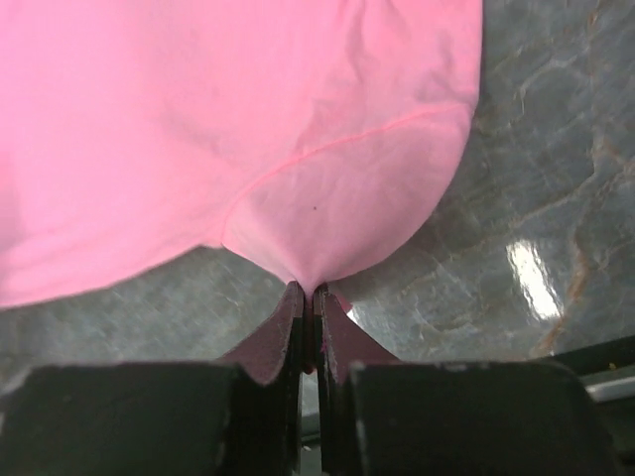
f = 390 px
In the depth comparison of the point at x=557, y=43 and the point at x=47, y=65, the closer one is the point at x=557, y=43.
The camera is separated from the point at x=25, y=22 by 450 mm.
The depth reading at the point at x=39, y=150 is 430 mm.
